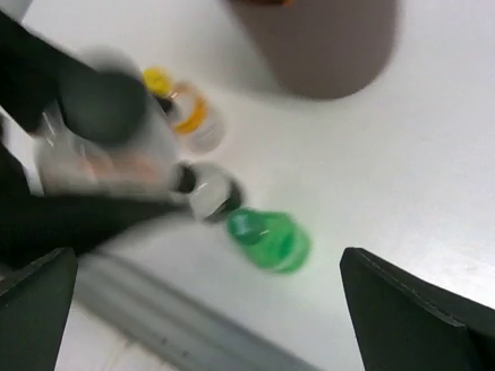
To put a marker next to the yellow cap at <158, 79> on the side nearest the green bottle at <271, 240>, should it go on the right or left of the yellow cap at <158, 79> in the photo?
Right
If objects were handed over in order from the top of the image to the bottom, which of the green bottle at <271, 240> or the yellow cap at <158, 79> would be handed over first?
The yellow cap
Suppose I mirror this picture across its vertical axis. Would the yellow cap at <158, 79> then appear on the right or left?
Right
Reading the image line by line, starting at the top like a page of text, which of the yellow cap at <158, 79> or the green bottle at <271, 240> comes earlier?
The yellow cap
